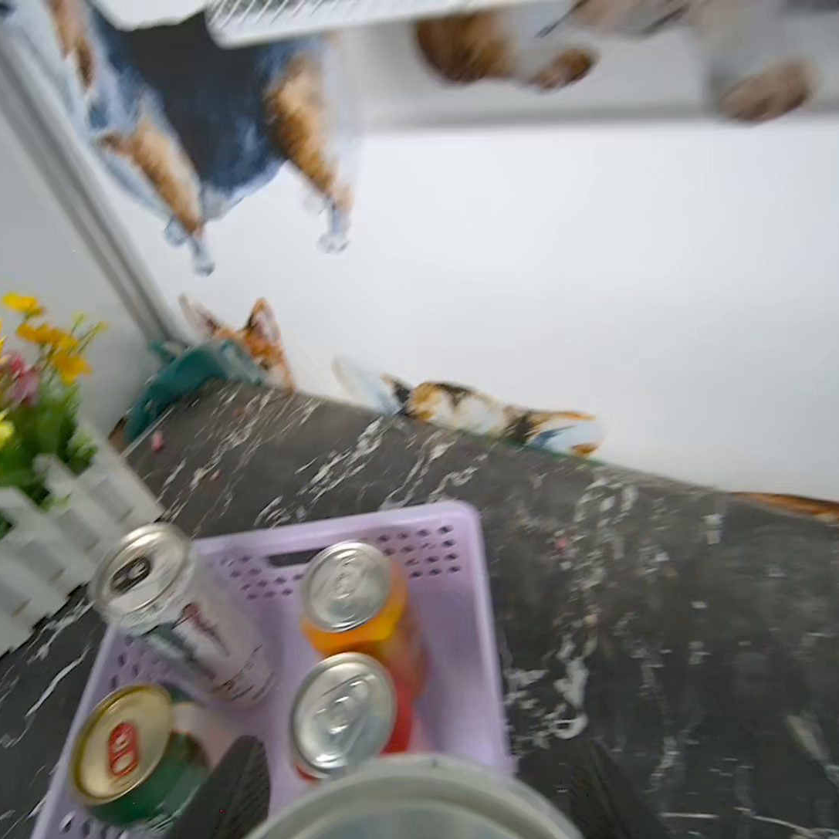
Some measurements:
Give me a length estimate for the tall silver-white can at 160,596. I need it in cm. 14.8 cm
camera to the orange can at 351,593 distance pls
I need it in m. 0.296 m
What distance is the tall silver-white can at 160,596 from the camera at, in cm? 28.6 cm
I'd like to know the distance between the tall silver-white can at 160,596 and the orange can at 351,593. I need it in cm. 10.4 cm
